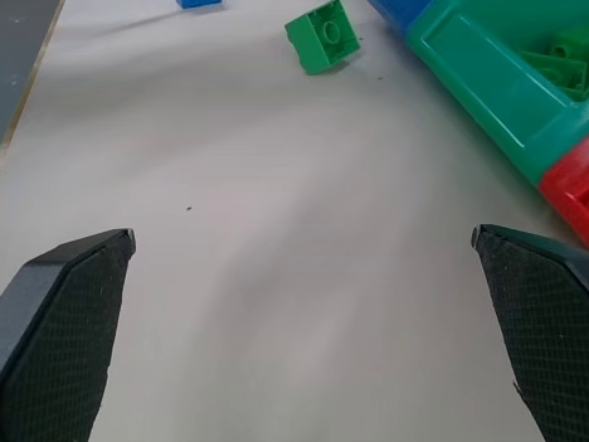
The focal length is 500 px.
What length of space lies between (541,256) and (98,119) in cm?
23.6

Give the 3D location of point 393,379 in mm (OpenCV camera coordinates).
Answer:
(29, 47, 151)

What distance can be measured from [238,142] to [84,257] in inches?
6.65

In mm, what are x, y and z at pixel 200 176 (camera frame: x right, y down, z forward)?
(-43, -20, 224)

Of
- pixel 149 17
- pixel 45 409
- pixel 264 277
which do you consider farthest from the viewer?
pixel 149 17

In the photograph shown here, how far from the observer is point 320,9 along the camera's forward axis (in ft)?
0.903

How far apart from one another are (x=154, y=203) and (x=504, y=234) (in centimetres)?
15.4

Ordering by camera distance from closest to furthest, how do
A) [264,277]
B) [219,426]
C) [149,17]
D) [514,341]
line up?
[514,341] → [219,426] → [264,277] → [149,17]

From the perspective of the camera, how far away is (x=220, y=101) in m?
0.272

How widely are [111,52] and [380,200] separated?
0.213 metres

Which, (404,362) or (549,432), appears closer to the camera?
(549,432)

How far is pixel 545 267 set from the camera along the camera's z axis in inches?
3.14

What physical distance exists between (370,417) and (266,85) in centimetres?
19.8

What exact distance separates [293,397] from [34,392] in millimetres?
98

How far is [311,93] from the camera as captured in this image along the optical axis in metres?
0.275

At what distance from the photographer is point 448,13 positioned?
23.7 centimetres

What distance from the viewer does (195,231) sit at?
0.199 meters

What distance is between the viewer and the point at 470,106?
216 mm

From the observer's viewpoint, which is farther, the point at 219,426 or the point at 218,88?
the point at 218,88

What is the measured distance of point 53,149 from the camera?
0.240 m

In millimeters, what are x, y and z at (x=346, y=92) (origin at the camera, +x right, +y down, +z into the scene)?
(29, -72, 275)

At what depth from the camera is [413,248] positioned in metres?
0.188

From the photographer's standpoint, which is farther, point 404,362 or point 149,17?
point 149,17
